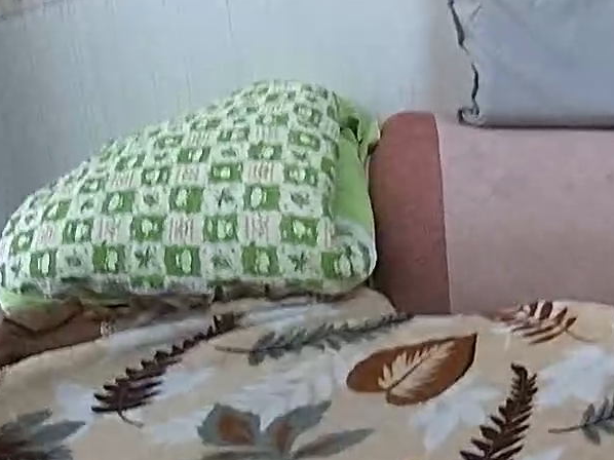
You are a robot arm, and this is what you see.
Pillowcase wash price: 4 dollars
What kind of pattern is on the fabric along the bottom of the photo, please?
Leaves and ferns
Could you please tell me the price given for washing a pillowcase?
4 dollars
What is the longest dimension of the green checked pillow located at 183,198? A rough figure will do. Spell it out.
Fifty centimetres.
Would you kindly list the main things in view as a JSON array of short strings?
["green and white pillow", "beige blanket", "pinkish-brown padded object", "grey object", "pale wall"]
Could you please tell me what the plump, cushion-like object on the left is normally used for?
Resting the head on
